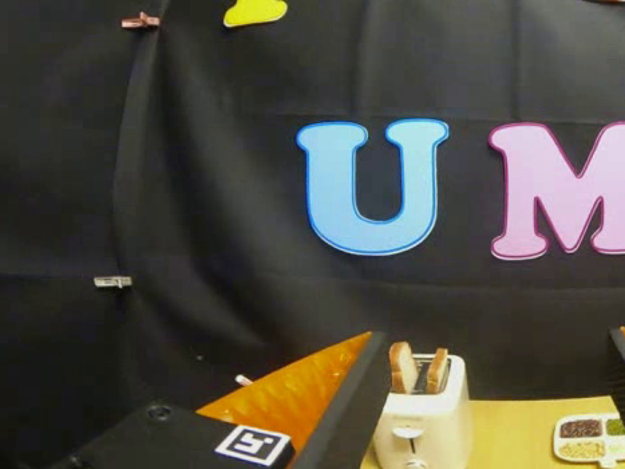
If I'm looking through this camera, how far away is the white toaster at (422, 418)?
49.2cm
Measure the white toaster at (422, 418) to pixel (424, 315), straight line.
35.8cm
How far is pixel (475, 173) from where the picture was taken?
76.7cm
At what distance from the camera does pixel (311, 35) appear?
87.2cm
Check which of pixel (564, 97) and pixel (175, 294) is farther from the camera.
pixel (175, 294)
